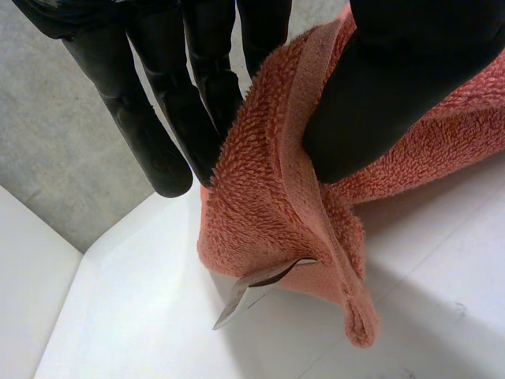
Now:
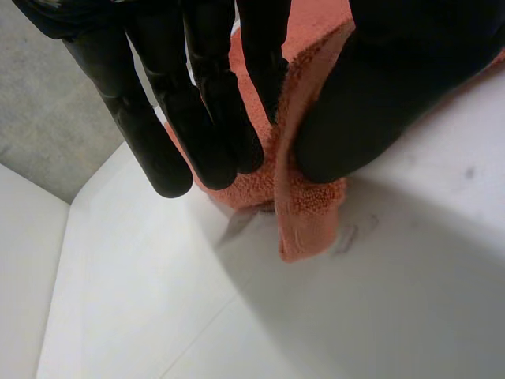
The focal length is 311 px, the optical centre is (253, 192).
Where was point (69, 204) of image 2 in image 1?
[82, 253]
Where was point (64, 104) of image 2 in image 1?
[98, 157]
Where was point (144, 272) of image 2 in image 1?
[141, 362]
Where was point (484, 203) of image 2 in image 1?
out of view
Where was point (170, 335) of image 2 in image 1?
out of view
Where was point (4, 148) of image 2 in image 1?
[33, 193]
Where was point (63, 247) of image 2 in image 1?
[66, 303]
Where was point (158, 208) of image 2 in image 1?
[169, 285]
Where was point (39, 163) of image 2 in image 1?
[63, 209]
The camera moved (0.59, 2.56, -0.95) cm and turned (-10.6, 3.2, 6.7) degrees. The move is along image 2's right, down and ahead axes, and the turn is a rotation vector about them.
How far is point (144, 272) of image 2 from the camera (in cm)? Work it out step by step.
In image 1: (141, 362)
Lens distortion: small
With the camera's turn undone = (141, 362) rotated by (10.6, -3.2, -6.7) degrees = (147, 308)
Shift in y = 308 − 272 = 36 px
Pixels from centre = 308 − 192 = 116 px
Depth = (focal length × move down − pixels from centre × move ahead) / shift = (311 × 2.56 − 116 × (-0.95)) / 36 = (796.16 − (-110.2)) / 36 = 906.36 / 36 = 25.2 cm
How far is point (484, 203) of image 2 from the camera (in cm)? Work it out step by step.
In image 1: out of view, so can't triangulate
Depth by eye ≈ 11.1 cm
